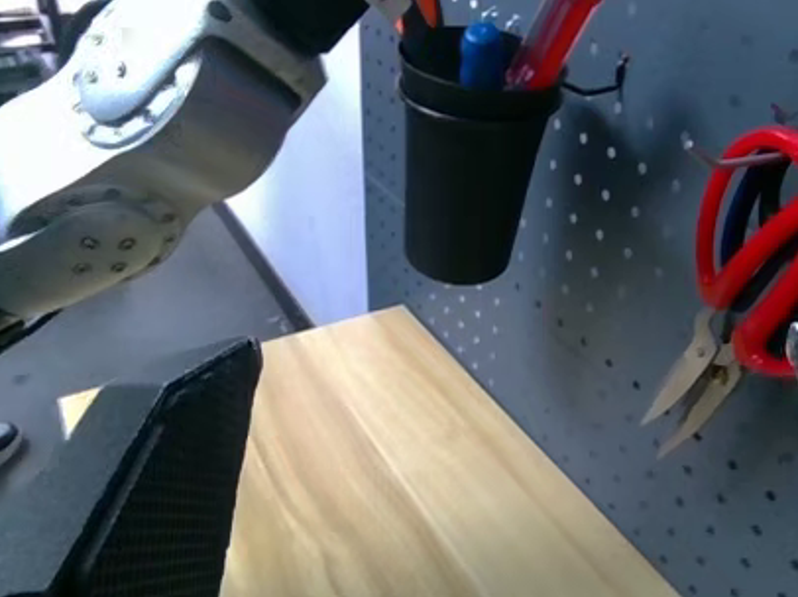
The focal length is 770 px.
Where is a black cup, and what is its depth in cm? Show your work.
Position in the image: (474, 142)
Opposite edges: (407, 156), (535, 156)
Size in the image = 535 − 407 = 128 px
True size ≈ 6.2 cm
Distance = focal length × true size / size in the image = 770 × 6.2 / 128 = 37.3 cm
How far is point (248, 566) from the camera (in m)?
0.453
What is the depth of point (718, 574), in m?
0.426
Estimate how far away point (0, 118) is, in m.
0.247
